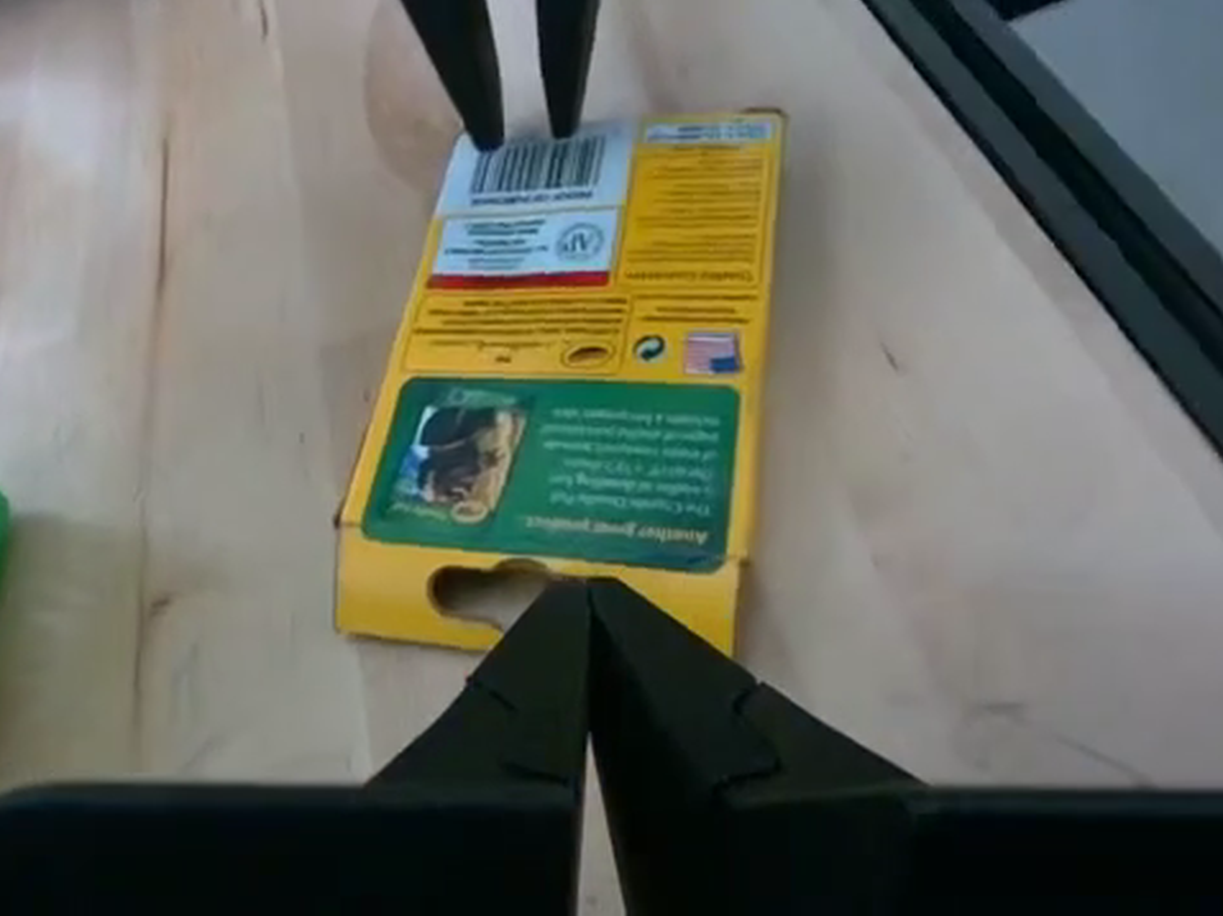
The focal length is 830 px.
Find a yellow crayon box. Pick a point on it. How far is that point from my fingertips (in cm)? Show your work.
Where the fingertips would meet: at (588, 607), depth ≈ 11.0 cm
Yellow crayon box: at (566, 354), depth ≈ 15.8 cm
Ahead = object depth − fingertip depth = 15.8 − 11.0 = 4.8 cm
Right of the fingertips ≈ 0.0 cm
Down from the fingertips ≈ -4.0 cm
Total distance = √(ahead² + right² + down²) = √(4.8² + 0.0² + (-4.0)²) = 6.2 cm
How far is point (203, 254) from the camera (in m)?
0.209
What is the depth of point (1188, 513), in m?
0.123
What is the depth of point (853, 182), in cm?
16.6
